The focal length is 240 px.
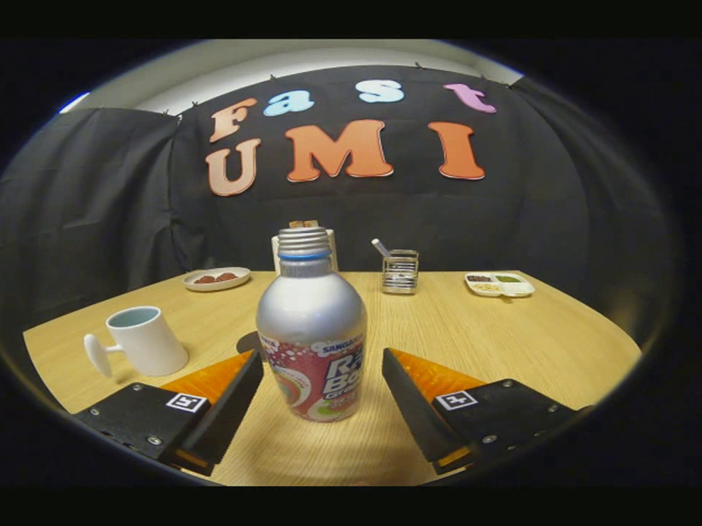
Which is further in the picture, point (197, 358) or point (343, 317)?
point (197, 358)

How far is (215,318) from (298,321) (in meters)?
0.322

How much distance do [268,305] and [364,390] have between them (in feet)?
0.468

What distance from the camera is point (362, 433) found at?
0.449 feet

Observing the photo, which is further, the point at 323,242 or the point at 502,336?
the point at 502,336

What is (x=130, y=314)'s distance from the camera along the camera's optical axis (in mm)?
181

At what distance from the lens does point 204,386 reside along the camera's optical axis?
0.262 ft

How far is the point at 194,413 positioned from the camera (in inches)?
2.08

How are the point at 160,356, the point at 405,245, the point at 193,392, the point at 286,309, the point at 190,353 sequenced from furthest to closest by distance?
the point at 405,245 → the point at 190,353 → the point at 160,356 → the point at 286,309 → the point at 193,392

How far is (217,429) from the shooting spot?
0.057 meters

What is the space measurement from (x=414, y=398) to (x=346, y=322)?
0.188 feet

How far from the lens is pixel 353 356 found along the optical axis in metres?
0.131

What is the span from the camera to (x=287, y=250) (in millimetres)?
122

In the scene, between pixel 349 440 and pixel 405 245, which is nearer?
pixel 349 440

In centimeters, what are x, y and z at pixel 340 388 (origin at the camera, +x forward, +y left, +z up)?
(13.4, 0.4, -9.2)

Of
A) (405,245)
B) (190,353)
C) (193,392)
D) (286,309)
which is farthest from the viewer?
(405,245)

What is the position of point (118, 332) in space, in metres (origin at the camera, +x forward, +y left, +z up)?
(0.134, 0.215, -0.074)

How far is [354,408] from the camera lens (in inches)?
6.21

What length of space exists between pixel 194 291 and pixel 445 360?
0.577 meters

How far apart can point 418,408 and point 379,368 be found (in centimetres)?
16.5

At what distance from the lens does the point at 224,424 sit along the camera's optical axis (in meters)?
0.064

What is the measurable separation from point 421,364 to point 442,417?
0.172 feet

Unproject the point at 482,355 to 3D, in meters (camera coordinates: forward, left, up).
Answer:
(0.243, -0.168, -0.126)
